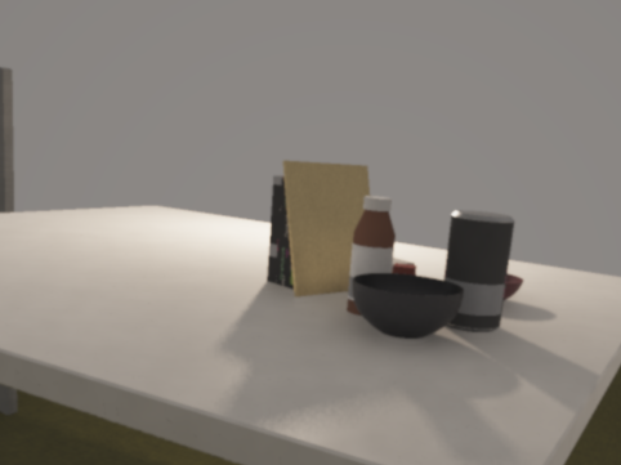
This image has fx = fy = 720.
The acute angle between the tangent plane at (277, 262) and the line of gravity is 0 deg.
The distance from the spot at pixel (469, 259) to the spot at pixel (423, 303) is 0.101 m.
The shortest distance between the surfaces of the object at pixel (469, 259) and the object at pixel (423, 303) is 0.006 m.
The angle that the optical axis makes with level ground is 7 deg.
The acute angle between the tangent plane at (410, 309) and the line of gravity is 11 deg.
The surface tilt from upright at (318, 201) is 14 deg.
